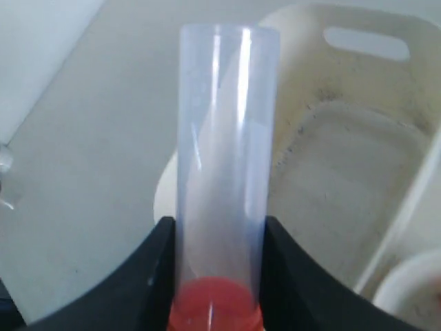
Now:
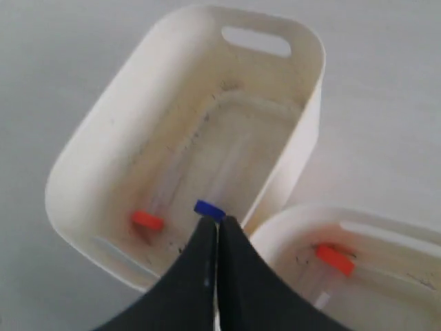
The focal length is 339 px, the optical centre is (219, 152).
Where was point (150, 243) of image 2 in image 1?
hidden
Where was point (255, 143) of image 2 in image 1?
[359, 161]
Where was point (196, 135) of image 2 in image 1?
[290, 150]
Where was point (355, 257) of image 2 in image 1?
out of view
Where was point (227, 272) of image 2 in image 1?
on the gripper
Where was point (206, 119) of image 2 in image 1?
[301, 134]
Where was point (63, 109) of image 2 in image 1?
[158, 122]
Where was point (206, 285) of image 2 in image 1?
on the gripper
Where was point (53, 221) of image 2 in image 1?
hidden
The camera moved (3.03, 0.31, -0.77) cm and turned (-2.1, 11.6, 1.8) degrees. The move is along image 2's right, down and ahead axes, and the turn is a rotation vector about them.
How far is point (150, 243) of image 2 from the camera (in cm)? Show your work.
Match in image 1: hidden, so can't triangulate
Estimated depth ≈ 38.8 cm
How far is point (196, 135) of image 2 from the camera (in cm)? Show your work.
Match in image 1: (290, 150)
Lens distortion: small
Without the rotation = (290, 150) rotated by (2.1, -11.6, -1.8) degrees = (220, 137)
Parallax in x = 220 − 196 = 24 px
Pixels from centre = 220 − 219 = 1 px
Depth = (focal length × move right − pixels from centre × move ahead) ÷ parallax = (339 × 3.03 − 1 × (-0.77)) ÷ 24 = (1027.17 − (-0.77)) ÷ 24 = 1027.94 ÷ 24 = 42.8 cm
